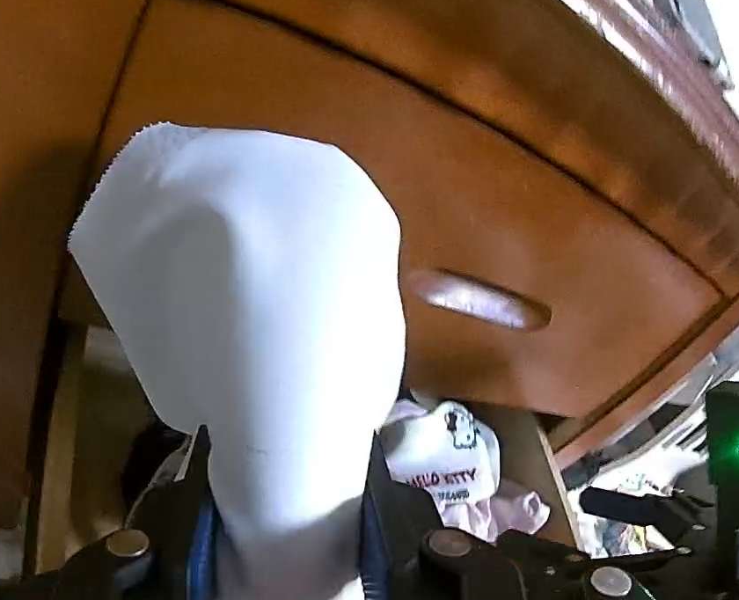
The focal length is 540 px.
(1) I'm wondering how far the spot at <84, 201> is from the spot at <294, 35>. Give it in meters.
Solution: 0.090 meters
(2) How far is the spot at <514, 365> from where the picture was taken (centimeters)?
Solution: 31.1 centimeters from the camera.
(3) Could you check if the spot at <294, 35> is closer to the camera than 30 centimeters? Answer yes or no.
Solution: yes
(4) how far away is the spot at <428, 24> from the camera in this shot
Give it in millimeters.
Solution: It's about 147 millimeters away.
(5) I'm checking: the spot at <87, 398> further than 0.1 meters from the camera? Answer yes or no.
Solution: yes
